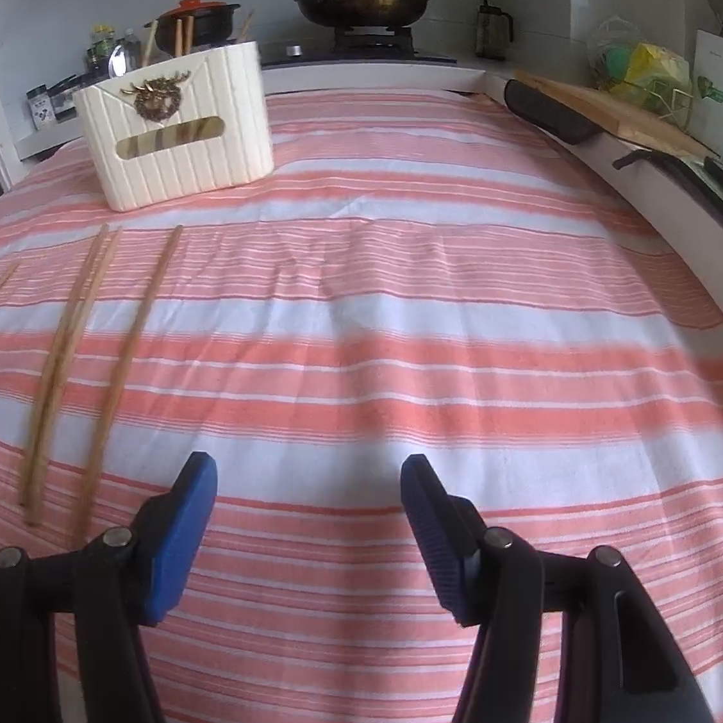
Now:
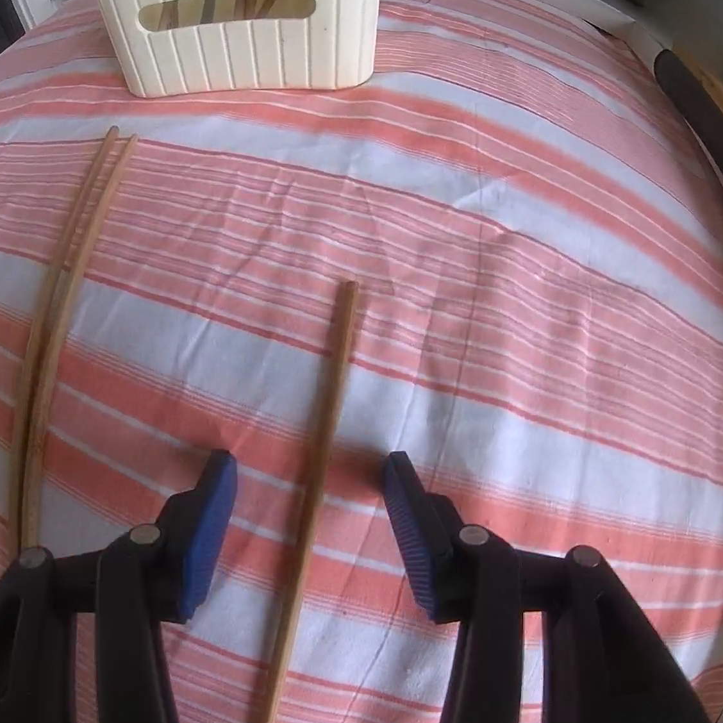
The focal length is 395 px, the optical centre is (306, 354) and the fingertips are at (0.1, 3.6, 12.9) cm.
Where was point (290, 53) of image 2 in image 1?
[215, 162]
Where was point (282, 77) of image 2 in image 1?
[213, 181]
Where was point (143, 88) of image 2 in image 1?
[121, 203]
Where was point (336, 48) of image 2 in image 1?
[243, 153]
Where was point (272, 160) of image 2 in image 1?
[212, 224]
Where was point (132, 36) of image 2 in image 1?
[112, 163]
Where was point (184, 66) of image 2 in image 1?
[148, 182]
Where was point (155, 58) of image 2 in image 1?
[128, 178]
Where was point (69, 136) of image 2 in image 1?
[72, 239]
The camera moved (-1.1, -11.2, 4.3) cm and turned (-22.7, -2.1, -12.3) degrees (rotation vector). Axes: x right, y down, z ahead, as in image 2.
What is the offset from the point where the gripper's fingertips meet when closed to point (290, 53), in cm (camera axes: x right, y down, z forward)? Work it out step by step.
Match in image 1: (215, 162)
Lens distortion: too large to triangulate
Estimated depth ≈ 16.9 cm
Right of the camera ≈ -0.9 cm
Down from the camera ≈ -16.5 cm
Offset = (right, down, depth) − fingertips = (-0.9, -16.5, 16.9) − (0.1, 3.6, 12.9) = (-1.0, -20.1, 4.0) cm
Between the fingers? no
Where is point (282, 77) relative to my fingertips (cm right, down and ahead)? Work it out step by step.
Match in image 1: (213, 181)
Lens distortion: too large to triangulate
Estimated depth ≈ 18.4 cm
Right of the camera ≈ -1.4 cm
Down from the camera ≈ -15.8 cm
Offset = (right, down, depth) − fingertips = (-1.4, -15.8, 18.4) − (0.1, 3.6, 12.9) = (-1.5, -19.4, 5.5) cm
Between the fingers? no
